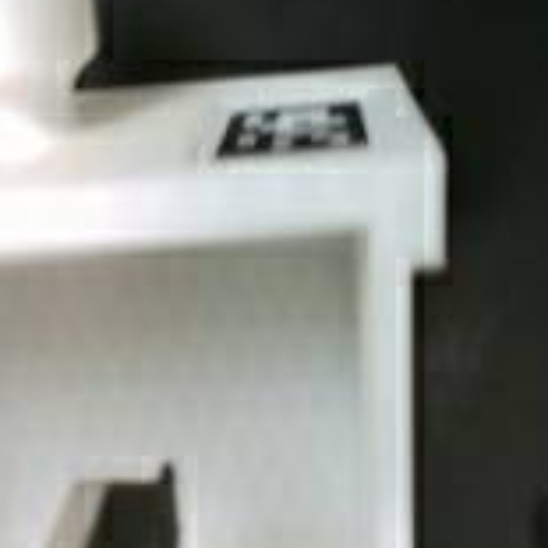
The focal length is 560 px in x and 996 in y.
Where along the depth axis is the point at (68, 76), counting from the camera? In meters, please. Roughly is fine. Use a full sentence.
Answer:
The depth of the point at (68, 76) is 0.08 meters.
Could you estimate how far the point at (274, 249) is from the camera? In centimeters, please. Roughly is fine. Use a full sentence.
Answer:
The point at (274, 249) sits 11 centimeters from the camera.
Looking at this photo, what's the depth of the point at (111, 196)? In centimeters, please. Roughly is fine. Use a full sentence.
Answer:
In camera coordinates, the point at (111, 196) has a depth of 7 centimeters.
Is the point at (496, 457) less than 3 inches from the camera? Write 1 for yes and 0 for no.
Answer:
0
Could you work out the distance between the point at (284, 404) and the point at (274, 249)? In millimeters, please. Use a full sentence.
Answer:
The distance separating the point at (284, 404) and the point at (274, 249) is roughly 20 millimeters.
